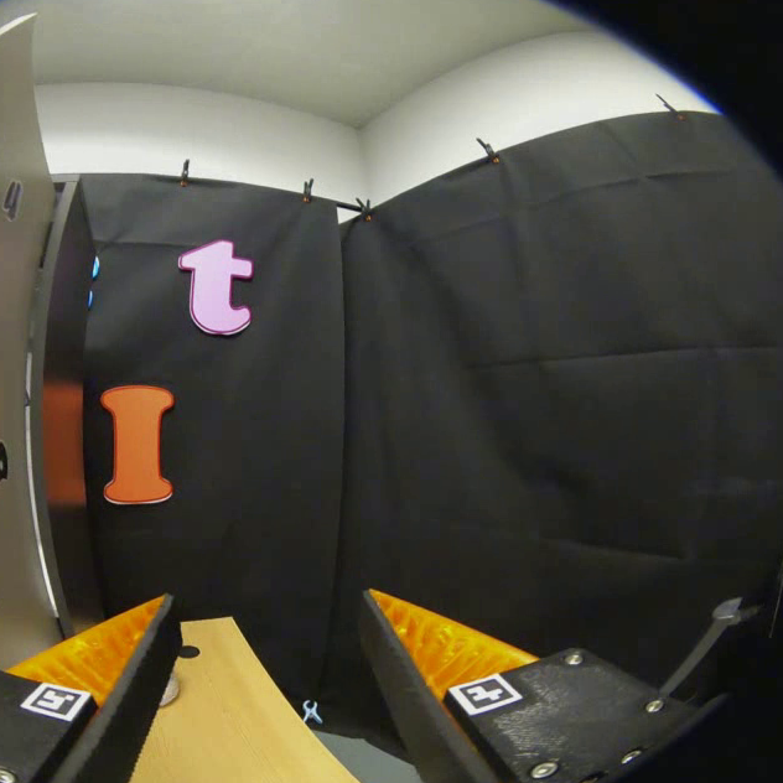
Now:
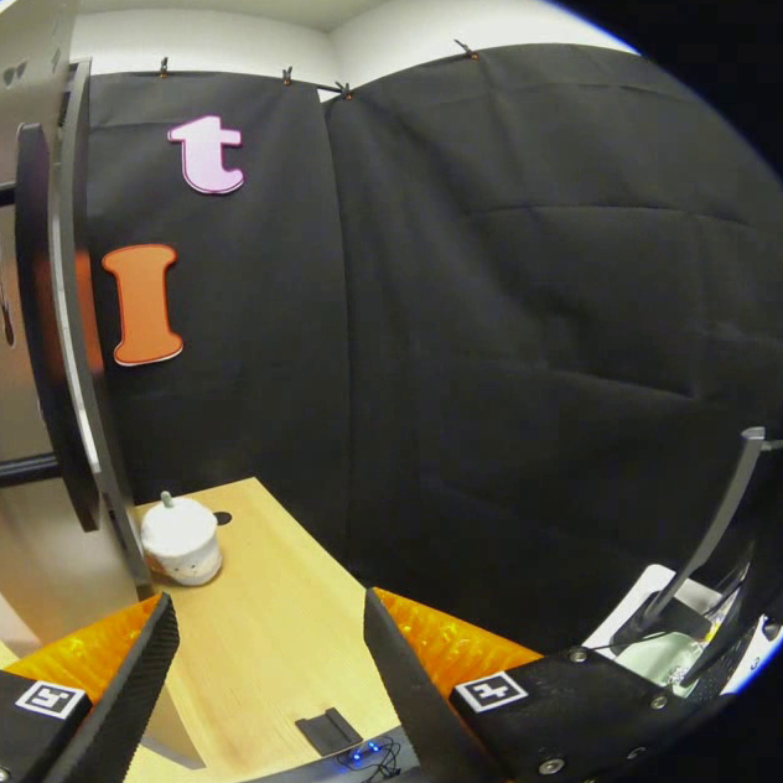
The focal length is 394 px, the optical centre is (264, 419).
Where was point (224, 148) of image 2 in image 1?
[234, 280]
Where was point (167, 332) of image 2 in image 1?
[159, 476]
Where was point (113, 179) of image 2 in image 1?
[120, 307]
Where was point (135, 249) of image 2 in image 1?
[134, 389]
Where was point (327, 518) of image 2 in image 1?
[305, 658]
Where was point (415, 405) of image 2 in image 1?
[401, 564]
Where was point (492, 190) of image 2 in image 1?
[500, 341]
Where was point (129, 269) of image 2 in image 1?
[126, 409]
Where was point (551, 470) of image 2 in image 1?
[529, 636]
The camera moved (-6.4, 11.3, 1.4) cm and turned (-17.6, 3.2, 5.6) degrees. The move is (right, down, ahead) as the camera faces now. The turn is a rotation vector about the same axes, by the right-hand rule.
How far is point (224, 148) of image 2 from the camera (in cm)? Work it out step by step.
Same point in image 1: (234, 280)
Lens distortion: too large to triangulate
Depth by eye ≈ 67.1 cm
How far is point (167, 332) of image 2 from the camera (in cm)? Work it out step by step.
Same point in image 1: (159, 476)
Lens distortion: too large to triangulate
Depth by eye ≈ 74.9 cm
